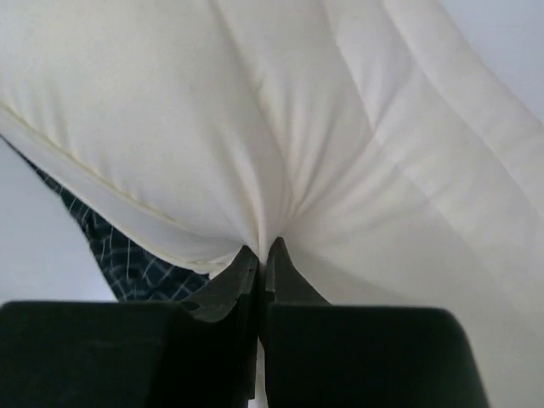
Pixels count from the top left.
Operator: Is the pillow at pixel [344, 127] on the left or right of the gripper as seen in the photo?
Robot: Right.
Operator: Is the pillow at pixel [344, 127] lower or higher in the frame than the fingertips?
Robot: In the frame, the pillow at pixel [344, 127] appears higher than the fingertips.
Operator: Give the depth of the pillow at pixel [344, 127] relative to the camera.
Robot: The depth is 23.5 centimetres.
